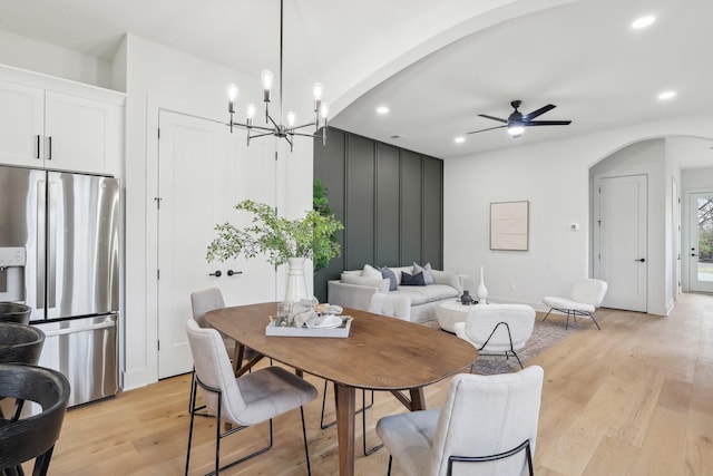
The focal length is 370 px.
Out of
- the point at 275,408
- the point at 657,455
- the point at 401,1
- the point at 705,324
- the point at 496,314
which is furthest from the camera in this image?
the point at 705,324

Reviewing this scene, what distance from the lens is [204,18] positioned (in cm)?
283

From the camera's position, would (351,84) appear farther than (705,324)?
No

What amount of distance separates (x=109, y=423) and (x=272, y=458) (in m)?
1.26

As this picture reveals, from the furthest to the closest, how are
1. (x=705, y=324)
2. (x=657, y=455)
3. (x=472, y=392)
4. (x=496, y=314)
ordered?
1. (x=705, y=324)
2. (x=496, y=314)
3. (x=657, y=455)
4. (x=472, y=392)

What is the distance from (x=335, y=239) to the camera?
17.4 feet

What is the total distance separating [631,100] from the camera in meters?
4.37

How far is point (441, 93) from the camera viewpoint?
13.7ft

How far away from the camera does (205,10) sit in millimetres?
2732

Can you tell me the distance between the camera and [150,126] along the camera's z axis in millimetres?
3109

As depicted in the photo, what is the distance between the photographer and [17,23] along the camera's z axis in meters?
2.86

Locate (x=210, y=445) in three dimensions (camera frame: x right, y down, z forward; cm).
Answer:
(-88, 124, 219)

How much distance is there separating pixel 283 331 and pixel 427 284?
4383mm

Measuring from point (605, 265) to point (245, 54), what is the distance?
6.55 m

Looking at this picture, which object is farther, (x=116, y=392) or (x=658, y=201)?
(x=658, y=201)

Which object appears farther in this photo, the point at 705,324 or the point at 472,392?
the point at 705,324

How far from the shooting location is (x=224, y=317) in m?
2.38

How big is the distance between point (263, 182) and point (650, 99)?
4.60 m

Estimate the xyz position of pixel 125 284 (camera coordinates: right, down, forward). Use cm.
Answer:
(-192, 39, 303)

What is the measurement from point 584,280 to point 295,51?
498 cm

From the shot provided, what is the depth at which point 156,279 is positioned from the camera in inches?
125

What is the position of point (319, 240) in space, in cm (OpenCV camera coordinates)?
(-23, 1, 223)

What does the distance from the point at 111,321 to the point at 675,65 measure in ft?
18.0
